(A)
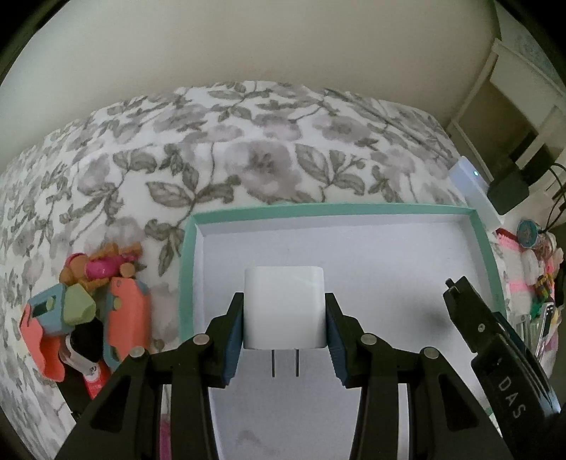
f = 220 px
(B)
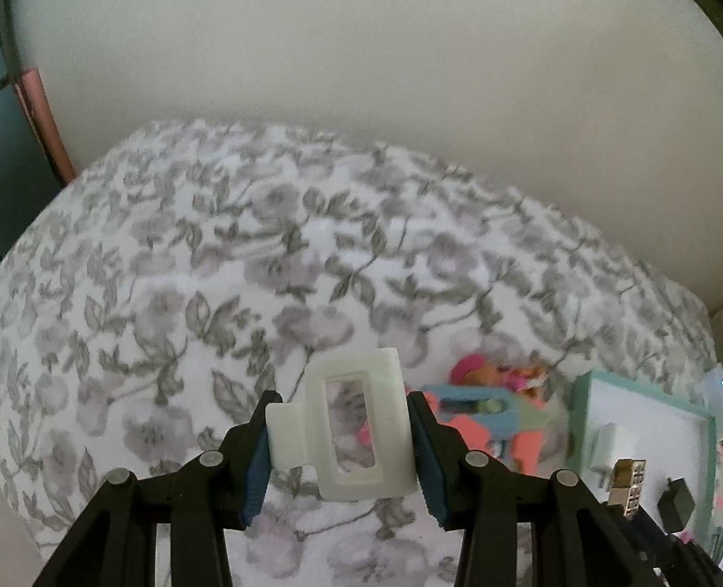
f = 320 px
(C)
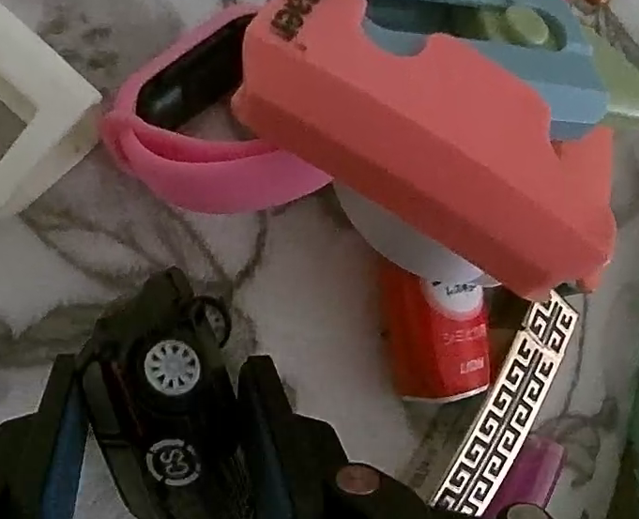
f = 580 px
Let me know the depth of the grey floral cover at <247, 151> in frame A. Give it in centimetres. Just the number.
19.5
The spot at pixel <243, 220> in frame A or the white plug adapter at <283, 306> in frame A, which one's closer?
white plug adapter at <283, 306> in frame A
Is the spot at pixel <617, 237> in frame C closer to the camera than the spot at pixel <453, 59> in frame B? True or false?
true
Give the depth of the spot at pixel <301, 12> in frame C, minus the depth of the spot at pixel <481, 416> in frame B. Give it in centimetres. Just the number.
-9.2
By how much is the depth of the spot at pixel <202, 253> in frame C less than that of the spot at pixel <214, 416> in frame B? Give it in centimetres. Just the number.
8.4
